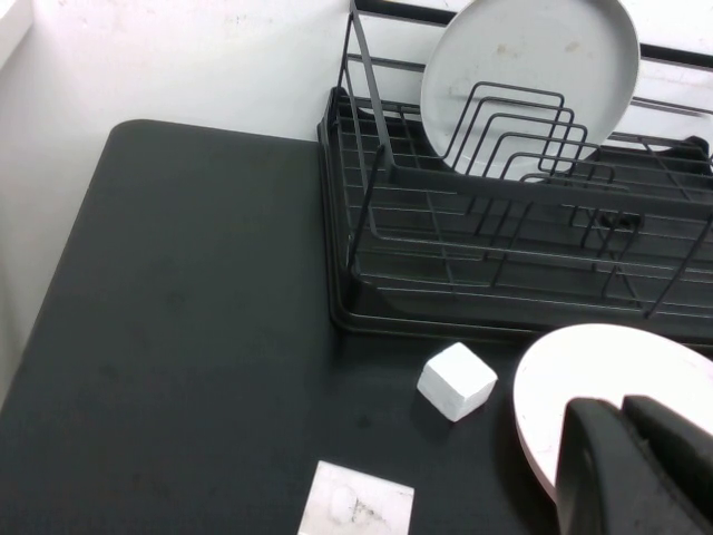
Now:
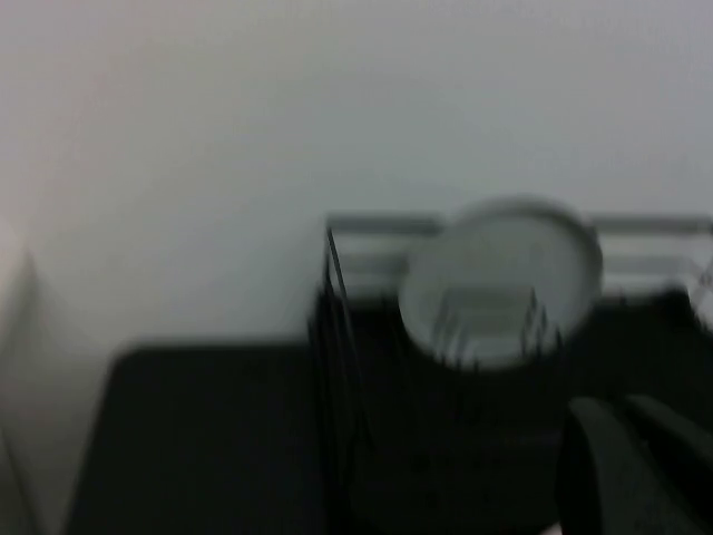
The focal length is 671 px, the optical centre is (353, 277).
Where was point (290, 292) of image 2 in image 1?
[303, 81]
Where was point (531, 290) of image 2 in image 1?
[561, 99]
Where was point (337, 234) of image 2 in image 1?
[360, 13]
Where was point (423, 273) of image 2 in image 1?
[453, 57]
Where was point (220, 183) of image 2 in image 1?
out of view
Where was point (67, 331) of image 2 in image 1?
[64, 90]
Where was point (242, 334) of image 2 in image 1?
[248, 124]
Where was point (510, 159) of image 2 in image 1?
out of view
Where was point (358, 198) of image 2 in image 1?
out of view
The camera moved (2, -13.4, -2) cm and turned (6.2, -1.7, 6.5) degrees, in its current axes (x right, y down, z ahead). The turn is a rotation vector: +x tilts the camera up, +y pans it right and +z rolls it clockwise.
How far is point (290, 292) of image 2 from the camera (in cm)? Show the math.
Same point in image 1: (303, 81)
Lens distortion: small
With the camera's turn undone = (303, 81) rotated by (-6.2, 1.7, -6.5) degrees = (307, 163)
Disparity in y = 163 - 292 = -129 px
Pixels from centre = 163 - 277 = -114 px
Depth = (focal length · move down - pixels from centre · move ahead) / disparity = (671 · (-13.4) - (-114) · (-2)) / (-129) = (-8991.4 - 228) / (-129) = -9219.4 / (-129) = 71.5 cm
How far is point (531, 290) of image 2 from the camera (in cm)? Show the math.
Same point in image 1: (561, 99)
Lens distortion: small
With the camera's turn undone = (561, 99) rotated by (-6.2, 1.7, -6.5) degrees = (560, 150)
Disparity in y = 150 - 290 = -140 px
Pixels from centre = 150 - 277 = -127 px
Depth = (focal length · move down - pixels from centre · move ahead) / disparity = (671 · (-13.4) - (-127) · (-2)) / (-140) = (-8991.4 - 254) / (-140) = -9245.4 / (-140) = 66.0 cm
